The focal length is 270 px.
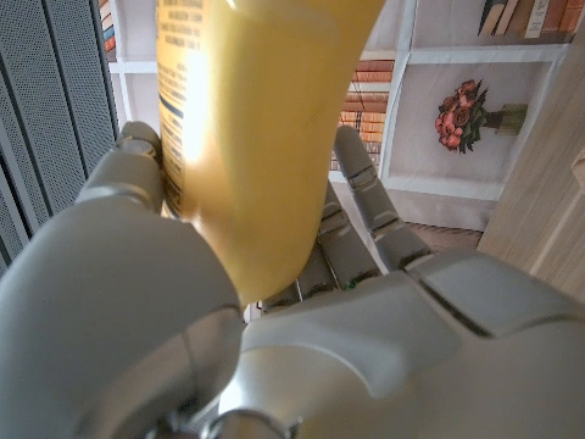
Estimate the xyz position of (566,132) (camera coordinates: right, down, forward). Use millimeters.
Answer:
(314, -92, 329)

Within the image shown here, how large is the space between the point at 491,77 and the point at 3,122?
145.9 centimetres

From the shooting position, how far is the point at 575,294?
25.6 cm

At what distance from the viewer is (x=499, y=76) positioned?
0.403 meters

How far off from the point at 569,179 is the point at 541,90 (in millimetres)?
162

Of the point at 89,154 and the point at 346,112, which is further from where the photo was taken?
the point at 89,154

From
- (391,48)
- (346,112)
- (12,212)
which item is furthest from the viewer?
(12,212)

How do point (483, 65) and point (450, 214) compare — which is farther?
point (450, 214)

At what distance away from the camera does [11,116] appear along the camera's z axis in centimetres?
97.4

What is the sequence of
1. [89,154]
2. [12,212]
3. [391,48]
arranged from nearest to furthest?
[391,48] < [12,212] < [89,154]

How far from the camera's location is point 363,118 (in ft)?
1.566

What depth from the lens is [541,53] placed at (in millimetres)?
382

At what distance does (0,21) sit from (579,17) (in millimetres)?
1511

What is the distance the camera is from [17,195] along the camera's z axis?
1.036 meters

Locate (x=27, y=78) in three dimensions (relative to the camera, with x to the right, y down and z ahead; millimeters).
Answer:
(-1004, -489, 993)

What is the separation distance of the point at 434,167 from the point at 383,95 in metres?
0.140

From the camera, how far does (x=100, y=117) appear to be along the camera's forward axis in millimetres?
1270

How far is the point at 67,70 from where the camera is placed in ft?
3.630

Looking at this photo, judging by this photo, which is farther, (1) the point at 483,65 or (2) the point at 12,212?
(2) the point at 12,212

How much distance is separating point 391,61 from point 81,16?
1.361m

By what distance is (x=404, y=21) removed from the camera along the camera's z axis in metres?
0.412

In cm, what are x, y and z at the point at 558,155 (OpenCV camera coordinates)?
(31.0, -6.8, 33.3)

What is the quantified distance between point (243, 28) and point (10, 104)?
1416 mm
